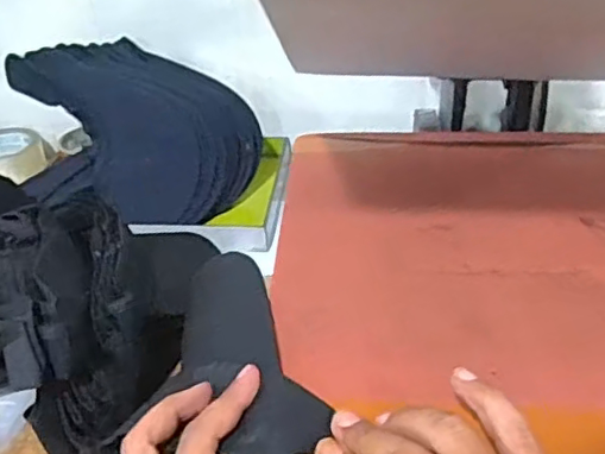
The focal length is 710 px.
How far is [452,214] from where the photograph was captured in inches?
21.28

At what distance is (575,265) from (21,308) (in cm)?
37.6

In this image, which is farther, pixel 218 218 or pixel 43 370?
pixel 218 218

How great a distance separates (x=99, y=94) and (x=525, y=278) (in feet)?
1.680

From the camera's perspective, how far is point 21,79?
76.3 cm

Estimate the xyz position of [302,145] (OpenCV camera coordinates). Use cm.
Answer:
(0.0, -7.2, 63.1)

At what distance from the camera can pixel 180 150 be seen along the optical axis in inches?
31.02

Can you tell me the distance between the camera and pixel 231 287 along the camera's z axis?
498 mm

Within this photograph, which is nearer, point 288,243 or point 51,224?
point 288,243

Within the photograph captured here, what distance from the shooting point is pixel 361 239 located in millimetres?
517

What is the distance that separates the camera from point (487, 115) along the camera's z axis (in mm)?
890

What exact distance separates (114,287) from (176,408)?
0.163 metres

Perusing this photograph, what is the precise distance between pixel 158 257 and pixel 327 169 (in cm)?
23.1

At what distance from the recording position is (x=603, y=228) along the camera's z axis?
0.511 metres

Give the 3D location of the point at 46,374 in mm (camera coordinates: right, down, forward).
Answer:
(-175, 101, 482)

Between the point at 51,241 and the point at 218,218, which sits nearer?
the point at 51,241

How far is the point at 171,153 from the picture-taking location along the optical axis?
788 millimetres

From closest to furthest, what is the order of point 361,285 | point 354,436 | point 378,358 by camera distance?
point 354,436, point 378,358, point 361,285

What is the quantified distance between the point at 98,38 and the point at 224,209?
265mm

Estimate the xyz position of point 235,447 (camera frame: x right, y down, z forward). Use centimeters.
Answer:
(-3.5, 11.4, 36.7)

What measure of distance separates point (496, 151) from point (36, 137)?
1.988 feet

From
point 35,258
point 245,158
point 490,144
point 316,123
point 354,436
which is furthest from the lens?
point 316,123

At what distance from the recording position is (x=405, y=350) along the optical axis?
16.65 inches
